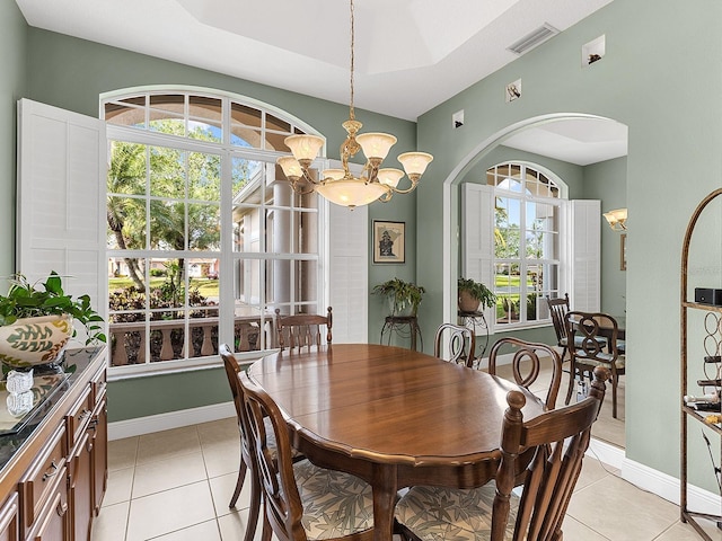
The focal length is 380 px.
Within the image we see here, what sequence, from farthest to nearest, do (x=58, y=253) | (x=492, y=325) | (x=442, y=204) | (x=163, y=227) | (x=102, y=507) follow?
(x=492, y=325) > (x=442, y=204) > (x=163, y=227) > (x=58, y=253) > (x=102, y=507)

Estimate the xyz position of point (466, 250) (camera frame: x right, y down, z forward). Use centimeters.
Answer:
(142, -27, 508)

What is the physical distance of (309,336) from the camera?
2.94m

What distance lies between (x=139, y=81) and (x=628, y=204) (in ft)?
12.6

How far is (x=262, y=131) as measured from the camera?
373cm

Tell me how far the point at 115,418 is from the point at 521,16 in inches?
171

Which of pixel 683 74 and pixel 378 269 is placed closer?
pixel 683 74

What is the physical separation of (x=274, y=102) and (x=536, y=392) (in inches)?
161

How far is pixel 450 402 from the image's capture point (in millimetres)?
1618

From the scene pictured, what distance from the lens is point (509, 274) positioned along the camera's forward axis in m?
5.59

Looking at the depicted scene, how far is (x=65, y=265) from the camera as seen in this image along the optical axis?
2645mm

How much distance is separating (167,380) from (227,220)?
1501mm

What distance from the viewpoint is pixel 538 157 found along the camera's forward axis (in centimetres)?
582

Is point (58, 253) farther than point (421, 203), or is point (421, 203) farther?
point (421, 203)

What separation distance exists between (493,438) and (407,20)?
3296mm

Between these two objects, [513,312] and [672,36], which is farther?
[513,312]

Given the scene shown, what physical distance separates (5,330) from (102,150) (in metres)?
1.91

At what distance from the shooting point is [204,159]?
3480mm

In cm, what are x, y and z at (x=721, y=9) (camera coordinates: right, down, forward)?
(196, -142, 204)

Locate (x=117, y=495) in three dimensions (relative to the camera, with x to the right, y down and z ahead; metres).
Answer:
(-1.47, 1.36, 2.28)

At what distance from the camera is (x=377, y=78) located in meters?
3.52

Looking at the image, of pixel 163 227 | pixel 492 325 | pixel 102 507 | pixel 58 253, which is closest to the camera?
pixel 102 507

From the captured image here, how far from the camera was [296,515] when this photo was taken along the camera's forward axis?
1.21 m
